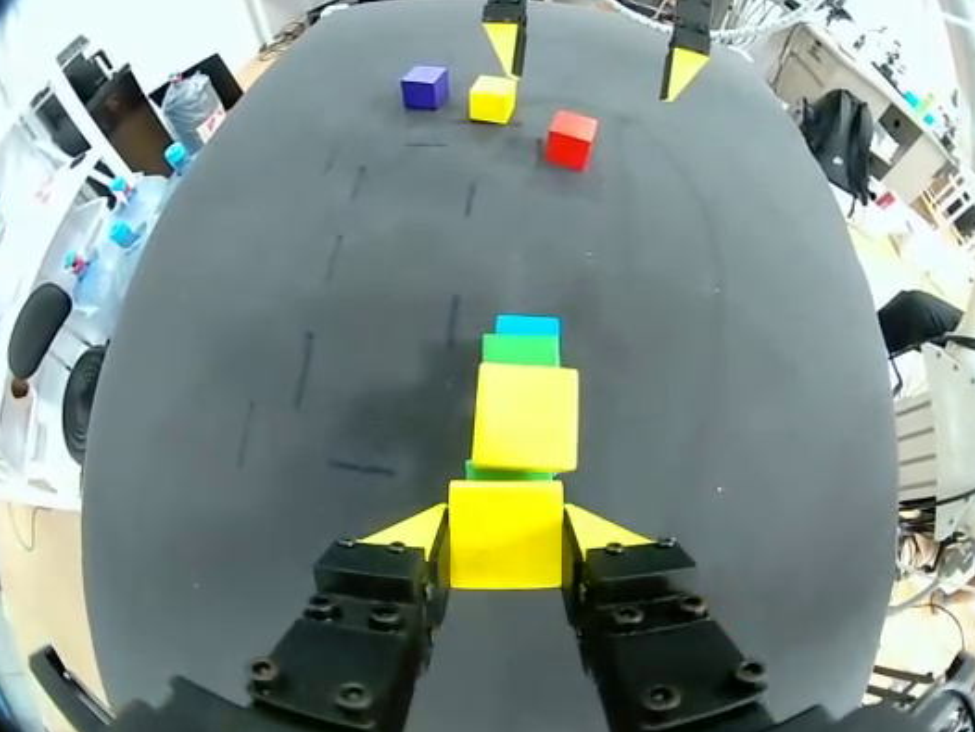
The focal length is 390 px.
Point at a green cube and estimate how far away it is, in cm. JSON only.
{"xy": [501, 349], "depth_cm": 15.0}
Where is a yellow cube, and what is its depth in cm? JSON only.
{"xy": [506, 521], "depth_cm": 9.6}
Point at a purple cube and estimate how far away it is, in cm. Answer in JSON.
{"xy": [427, 84], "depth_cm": 25.3}
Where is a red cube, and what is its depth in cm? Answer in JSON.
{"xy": [571, 130], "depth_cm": 23.6}
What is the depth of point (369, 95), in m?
0.288
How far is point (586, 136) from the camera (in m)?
0.235
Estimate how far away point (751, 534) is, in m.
0.183
